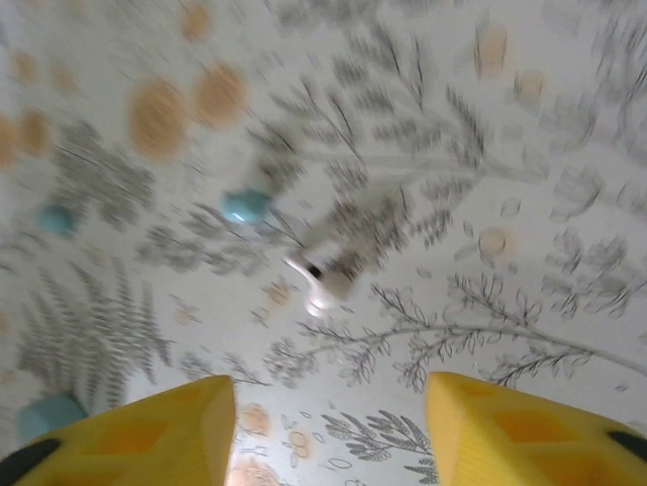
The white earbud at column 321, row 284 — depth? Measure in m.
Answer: I'd say 0.17 m.
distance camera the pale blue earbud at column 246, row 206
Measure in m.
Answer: The camera is 0.17 m from the pale blue earbud at column 246, row 206.
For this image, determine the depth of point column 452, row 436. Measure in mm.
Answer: The depth is 77 mm.
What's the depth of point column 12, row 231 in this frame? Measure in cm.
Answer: I'd estimate 27 cm.
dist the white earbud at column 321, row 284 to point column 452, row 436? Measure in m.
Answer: 0.10 m
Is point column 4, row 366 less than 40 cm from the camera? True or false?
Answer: True.
